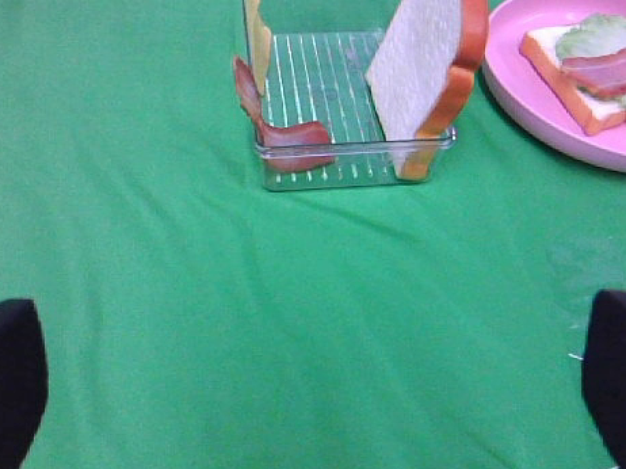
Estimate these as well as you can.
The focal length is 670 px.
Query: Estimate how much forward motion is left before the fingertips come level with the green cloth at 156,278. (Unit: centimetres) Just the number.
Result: 26.0
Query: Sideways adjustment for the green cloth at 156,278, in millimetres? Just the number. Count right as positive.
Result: -93
